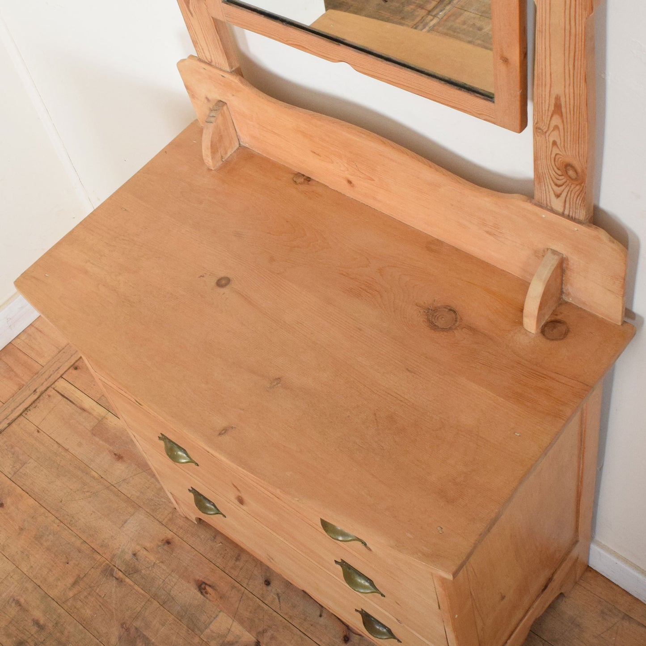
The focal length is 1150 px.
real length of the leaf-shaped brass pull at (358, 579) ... 11 cm
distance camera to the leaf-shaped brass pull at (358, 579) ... 201 cm
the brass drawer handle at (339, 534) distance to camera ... 186 cm
